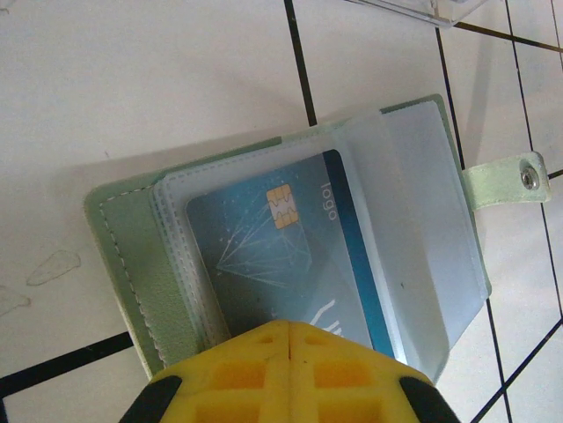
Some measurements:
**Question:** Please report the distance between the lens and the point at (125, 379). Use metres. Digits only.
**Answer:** 0.081

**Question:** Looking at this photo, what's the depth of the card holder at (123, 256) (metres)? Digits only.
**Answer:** 0.079

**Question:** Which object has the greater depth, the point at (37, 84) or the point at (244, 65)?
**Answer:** point at (244, 65)

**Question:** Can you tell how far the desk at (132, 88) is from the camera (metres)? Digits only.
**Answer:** 0.088

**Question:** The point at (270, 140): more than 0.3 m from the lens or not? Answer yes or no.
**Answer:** No

